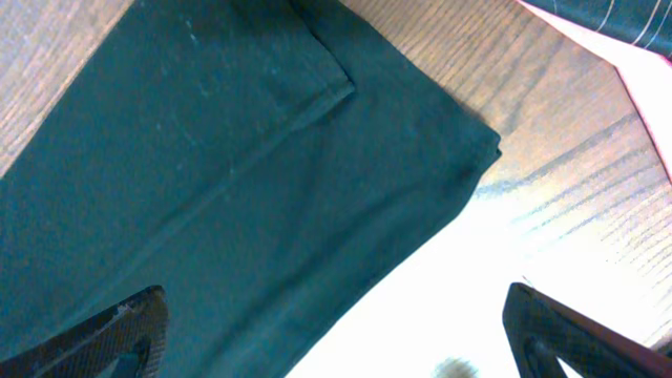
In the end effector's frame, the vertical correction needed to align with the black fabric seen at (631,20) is 7.8 centimeters up.
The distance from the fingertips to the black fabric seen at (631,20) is 24.8 centimeters.
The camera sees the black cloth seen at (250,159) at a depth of 26.8 centimeters.
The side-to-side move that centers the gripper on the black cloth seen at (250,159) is 6.6 centimeters to the left.
